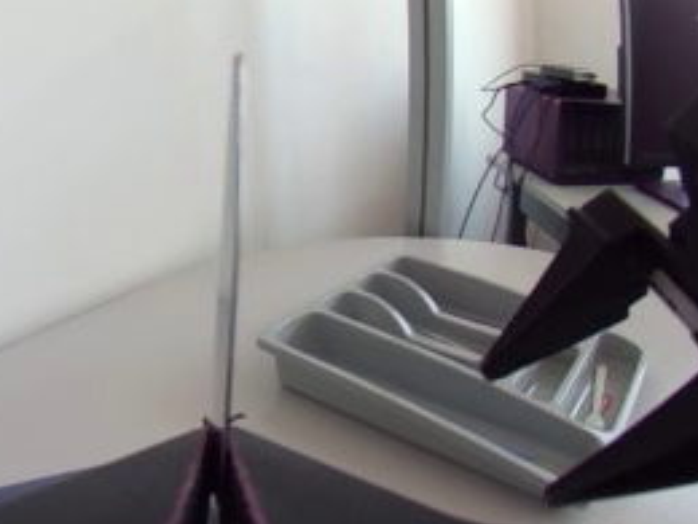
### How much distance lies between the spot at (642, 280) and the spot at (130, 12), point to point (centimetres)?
Roughly 72.4cm

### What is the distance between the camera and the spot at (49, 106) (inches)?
Roughly 26.2in

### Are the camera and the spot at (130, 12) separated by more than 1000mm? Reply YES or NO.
NO

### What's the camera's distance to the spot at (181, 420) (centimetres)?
Roughly 56.1cm

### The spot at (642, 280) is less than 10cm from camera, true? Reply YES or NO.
NO

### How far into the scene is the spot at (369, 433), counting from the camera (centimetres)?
Roughly 56.1cm

